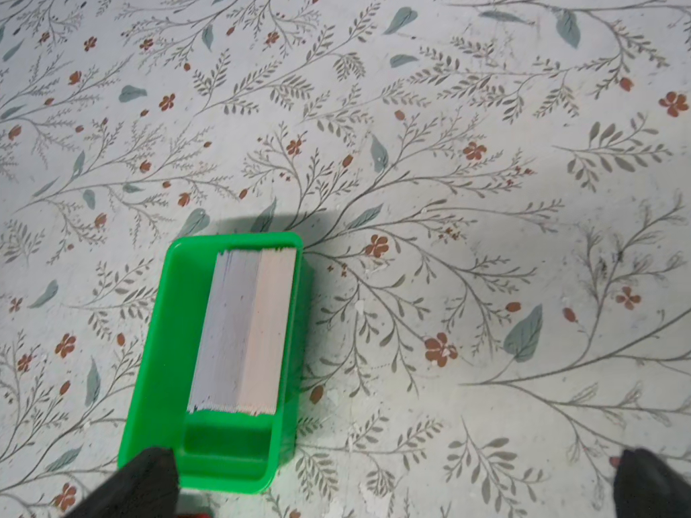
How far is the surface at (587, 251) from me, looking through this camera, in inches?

approximately 10 in

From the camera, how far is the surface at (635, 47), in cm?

approximately 28 cm

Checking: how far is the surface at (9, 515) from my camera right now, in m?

approximately 0.34 m

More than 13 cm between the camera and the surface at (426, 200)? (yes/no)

yes

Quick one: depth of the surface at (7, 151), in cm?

approximately 47 cm

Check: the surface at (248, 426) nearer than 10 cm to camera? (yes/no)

no

